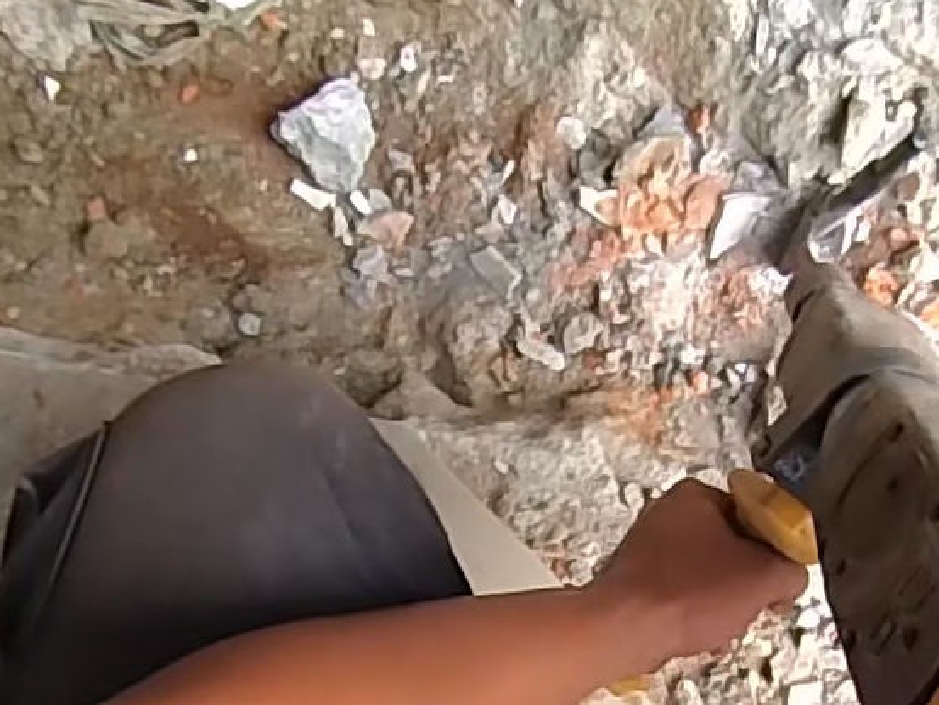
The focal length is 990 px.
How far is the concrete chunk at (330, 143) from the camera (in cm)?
72.8
